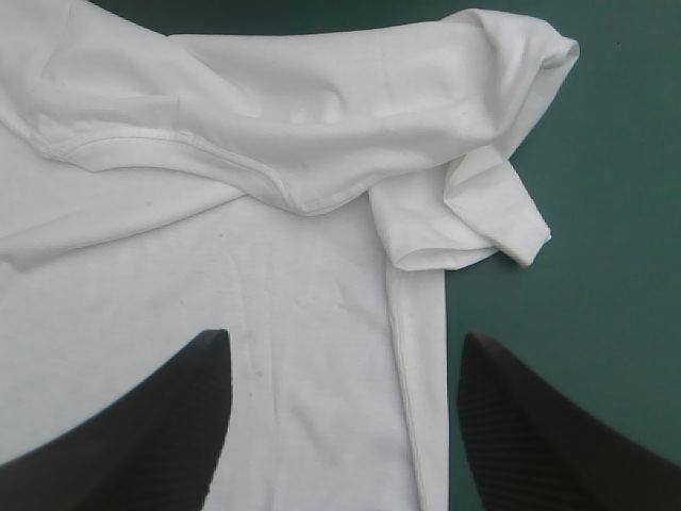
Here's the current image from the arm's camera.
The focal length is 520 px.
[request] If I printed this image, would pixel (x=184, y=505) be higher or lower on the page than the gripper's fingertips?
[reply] In the image, pixel (x=184, y=505) appears lower than the gripper's fingertips.
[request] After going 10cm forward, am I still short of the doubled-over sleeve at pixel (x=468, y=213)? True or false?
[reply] true
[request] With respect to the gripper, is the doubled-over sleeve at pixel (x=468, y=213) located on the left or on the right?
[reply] Measured against the claw, the doubled-over sleeve at pixel (x=468, y=213) lies right.
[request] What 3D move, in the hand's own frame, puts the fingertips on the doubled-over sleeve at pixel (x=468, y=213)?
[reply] The fingertips will meet the doubled-over sleeve at pixel (x=468, y=213) after a gripper-frame move of 7.7cm right, 3.0cm down and 20.0cm forward.
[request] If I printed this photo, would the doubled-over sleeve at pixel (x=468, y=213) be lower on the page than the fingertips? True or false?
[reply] False.
